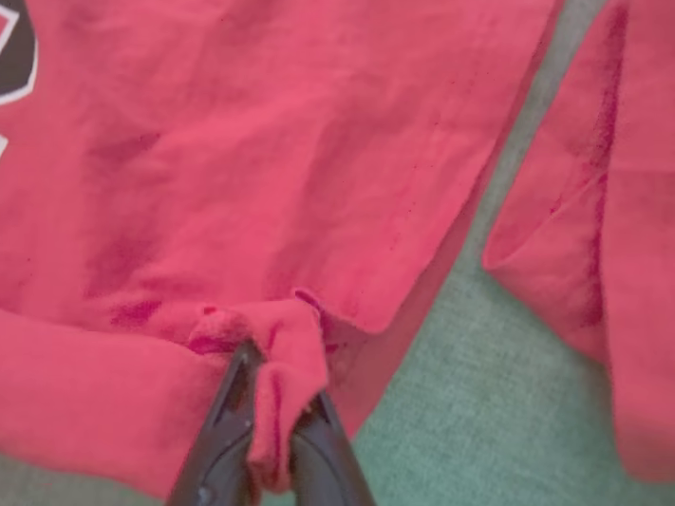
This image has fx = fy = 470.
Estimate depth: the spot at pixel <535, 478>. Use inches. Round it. The distance from the camera to the spot at pixel <535, 478> is 5in.
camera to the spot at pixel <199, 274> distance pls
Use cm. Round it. The distance from the camera to the spot at pixel <199, 274> is 12cm.
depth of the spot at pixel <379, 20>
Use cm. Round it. The spot at pixel <379, 20> has a depth from the camera of 14cm.
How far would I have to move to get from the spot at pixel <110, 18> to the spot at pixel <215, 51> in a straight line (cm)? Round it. Straight-line distance, the spot at pixel <110, 18> to the spot at pixel <215, 51>: 3cm.
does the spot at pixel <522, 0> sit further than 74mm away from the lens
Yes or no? Yes.
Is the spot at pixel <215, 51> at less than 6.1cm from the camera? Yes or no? No.
